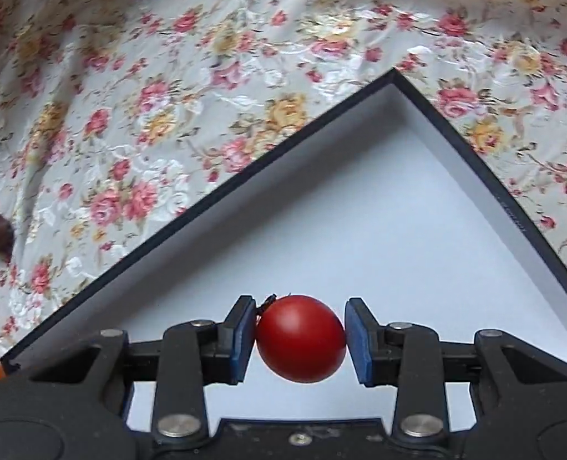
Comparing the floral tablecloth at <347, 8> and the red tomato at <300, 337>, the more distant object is the floral tablecloth.
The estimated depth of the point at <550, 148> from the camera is twenty-three centimetres.
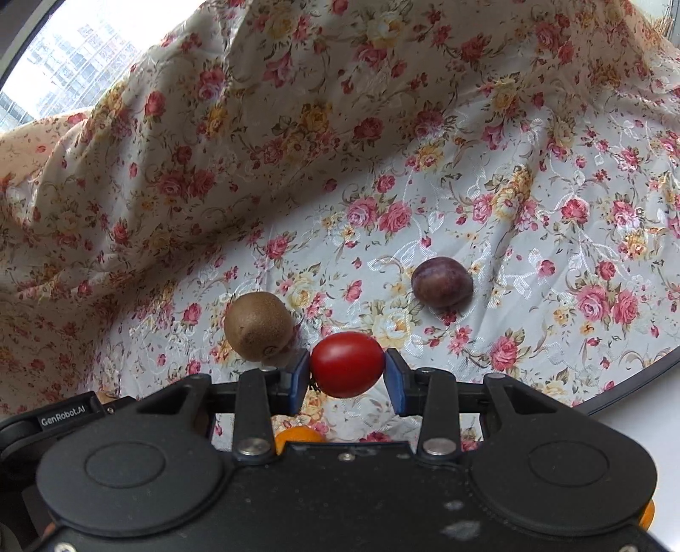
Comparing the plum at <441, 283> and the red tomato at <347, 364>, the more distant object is the plum.
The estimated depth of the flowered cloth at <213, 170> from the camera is twenty-four centimetres.
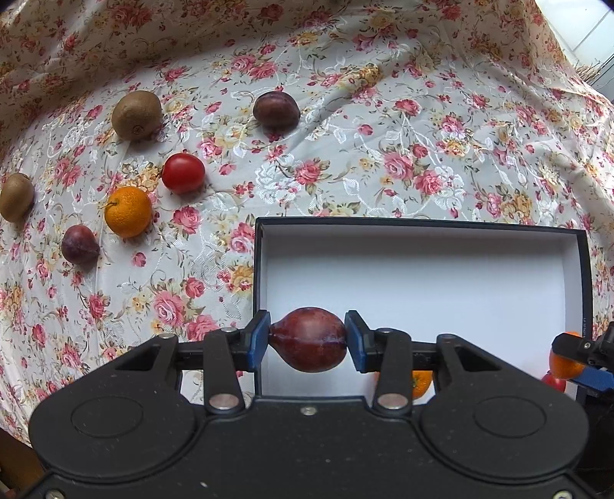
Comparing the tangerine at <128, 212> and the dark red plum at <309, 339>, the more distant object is the tangerine.
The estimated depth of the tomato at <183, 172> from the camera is twenty-one centimetres.
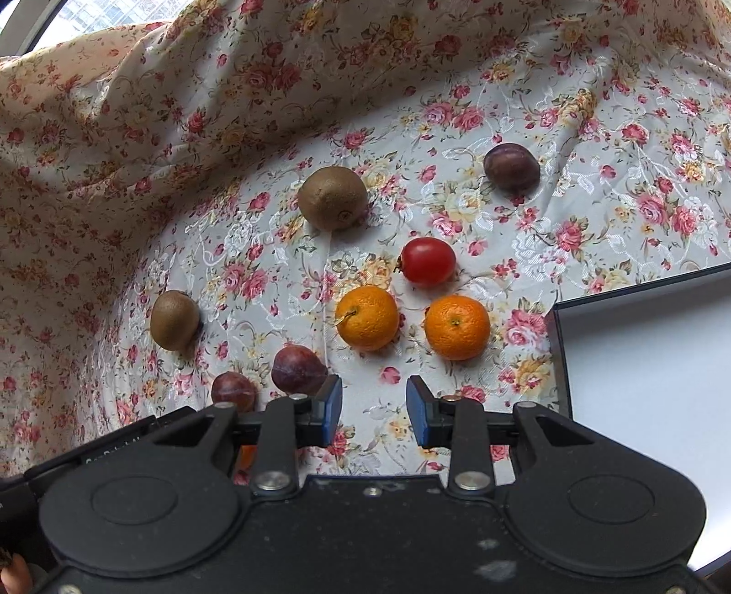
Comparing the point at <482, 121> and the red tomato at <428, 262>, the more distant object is the point at <482, 121>.
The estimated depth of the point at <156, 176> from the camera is thirty-one centimetres.
